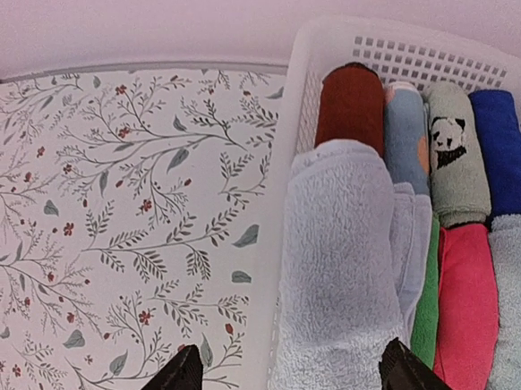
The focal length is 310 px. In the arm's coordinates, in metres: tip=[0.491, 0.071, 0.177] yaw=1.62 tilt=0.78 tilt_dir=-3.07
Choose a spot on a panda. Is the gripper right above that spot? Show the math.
Panda: pixel (446, 130)
Spot straight below the gripper: (293, 342)
Gap right in the image ≈ 0.141 m
Gap up in the image ≈ 0.159 m
Image right, in the arm's axes = (cos(yaw), sin(yaw)) = (cos(1.62), sin(1.62)) = (-0.049, 0.999)
Image up, in the arm's axes = (-sin(yaw), cos(yaw)) = (-0.999, -0.049)
Move = gap right * image right + gap up * image up = 0.141 * (-0.049, 0.999) + 0.159 * (-0.999, -0.049) = (-0.166, 0.133) m
Goal = tip + move = (0.491, 0.071) + (-0.166, 0.133) = (0.325, 0.204) m
Distance to move = sqrt((-0.166)^2 + 0.133^2) = 0.213 m
Lined up (within 0.02 m)? 0.213 >= 0.02, so no
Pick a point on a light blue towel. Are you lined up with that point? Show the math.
Light blue towel: pixel (341, 317)
Spot straight below the gripper: (293, 342)
Gap right in the image ≈ 0.024 m
Gap up in the image ≈ 0.013 m
Image right, in the arm's axes = (cos(yaw), sin(yaw)) = (cos(1.62), sin(1.62)) = (-0.049, 0.999)
Image up, in the arm's axes = (-sin(yaw), cos(yaw)) = (-0.999, -0.049)
Move = gap right * image right + gap up * image up = 0.024 * (-0.049, 0.999) + 0.013 * (-0.999, -0.049) = (-0.014, 0.023) m
Goal = tip + move = (0.491, 0.071) + (-0.014, 0.023) = (0.477, 0.094) m
Distance to move = sqrt((-0.014)^2 + 0.023^2) = 0.027 m
Lined up (within 0.02 m)? 0.027 >= 0.02, so no
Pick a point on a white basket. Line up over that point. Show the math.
White basket: pixel (418, 55)
Spot straight below the gripper: (293, 342)
Gap right in the image ≈ 0.125 m
Gap up in the image ≈ 0.231 m
Image right, in the arm's axes = (cos(yaw), sin(yaw)) = (cos(1.62), sin(1.62)) = (-0.049, 0.999)
Image up, in the arm's axes = (-sin(yaw), cos(yaw)) = (-0.999, -0.049)
Move = gap right * image right + gap up * image up = 0.125 * (-0.049, 0.999) + 0.231 * (-0.999, -0.049) = (-0.237, 0.114) m
Goal = tip + move = (0.491, 0.071) + (-0.237, 0.114) = (0.254, 0.185) m
Distance to move = sqrt((-0.237)^2 + 0.114^2) = 0.263 m
Lined up before the move (within 0.02 m)? 0.263 >= 0.02, so no
